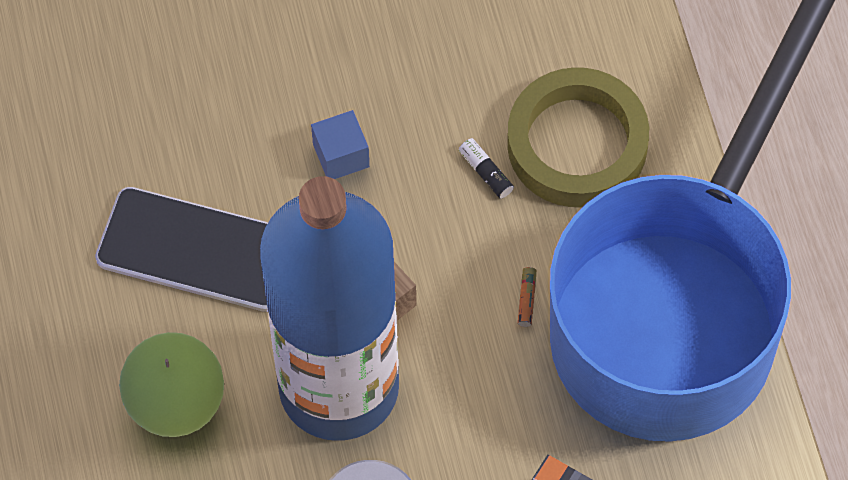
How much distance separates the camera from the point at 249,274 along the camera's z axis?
229.0 centimetres

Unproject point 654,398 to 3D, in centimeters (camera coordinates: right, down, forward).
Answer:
(16.0, 11.0, 216.3)

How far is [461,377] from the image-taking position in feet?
7.424

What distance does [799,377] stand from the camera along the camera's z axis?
119.24 inches

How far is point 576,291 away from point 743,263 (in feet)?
0.408

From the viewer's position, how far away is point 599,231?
2266mm

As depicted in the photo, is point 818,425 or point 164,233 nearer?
point 164,233

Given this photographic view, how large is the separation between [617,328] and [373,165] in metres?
0.225

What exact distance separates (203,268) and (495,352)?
8.84 inches

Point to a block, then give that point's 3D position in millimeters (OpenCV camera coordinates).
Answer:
(340, 145), at (-62, -70, 2307)

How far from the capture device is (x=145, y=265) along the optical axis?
2294 mm

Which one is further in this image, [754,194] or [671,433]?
[754,194]

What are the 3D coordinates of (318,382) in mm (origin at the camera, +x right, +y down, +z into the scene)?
(-73, 98, 2146)

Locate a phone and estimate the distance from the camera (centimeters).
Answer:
[185,247], 230.0 centimeters

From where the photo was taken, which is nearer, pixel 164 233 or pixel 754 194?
pixel 164 233

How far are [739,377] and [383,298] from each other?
0.885ft

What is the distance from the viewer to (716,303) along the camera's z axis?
2.281 metres

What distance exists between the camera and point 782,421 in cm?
224.6

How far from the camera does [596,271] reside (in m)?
2.293
